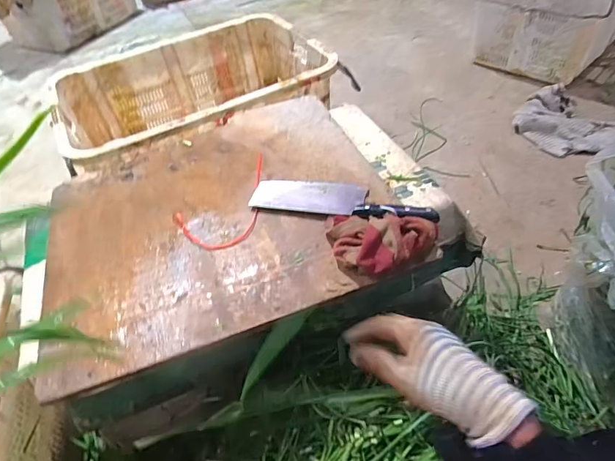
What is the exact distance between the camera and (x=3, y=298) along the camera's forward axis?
0.623 meters

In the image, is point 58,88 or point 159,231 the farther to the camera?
point 58,88

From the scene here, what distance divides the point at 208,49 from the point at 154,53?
0.558ft

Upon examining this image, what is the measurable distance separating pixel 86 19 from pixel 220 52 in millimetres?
1460

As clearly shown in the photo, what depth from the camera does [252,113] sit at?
0.866 m

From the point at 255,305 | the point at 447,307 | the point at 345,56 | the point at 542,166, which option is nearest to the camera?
the point at 255,305

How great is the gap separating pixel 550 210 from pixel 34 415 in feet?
4.097

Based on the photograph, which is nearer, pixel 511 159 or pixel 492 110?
pixel 511 159

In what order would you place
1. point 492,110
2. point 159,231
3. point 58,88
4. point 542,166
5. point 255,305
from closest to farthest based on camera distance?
point 255,305, point 159,231, point 58,88, point 542,166, point 492,110

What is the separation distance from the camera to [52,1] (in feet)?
7.032

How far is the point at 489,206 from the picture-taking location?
1.224 metres

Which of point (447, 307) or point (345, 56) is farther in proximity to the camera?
point (345, 56)

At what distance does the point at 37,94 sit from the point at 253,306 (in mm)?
2071

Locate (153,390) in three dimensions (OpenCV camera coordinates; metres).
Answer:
(-0.233, 0.242, 0.632)

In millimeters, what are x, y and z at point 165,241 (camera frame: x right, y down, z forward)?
(-216, 16, 633)

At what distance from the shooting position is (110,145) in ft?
2.965

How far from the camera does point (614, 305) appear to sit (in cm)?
56.7

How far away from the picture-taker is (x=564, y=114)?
1458 mm

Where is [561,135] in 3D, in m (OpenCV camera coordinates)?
(0.854, -0.320, 1.383)

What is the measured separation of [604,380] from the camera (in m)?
0.696

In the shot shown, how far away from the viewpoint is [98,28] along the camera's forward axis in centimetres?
237.6

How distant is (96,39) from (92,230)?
7.183 ft

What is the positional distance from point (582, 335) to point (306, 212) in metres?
0.576
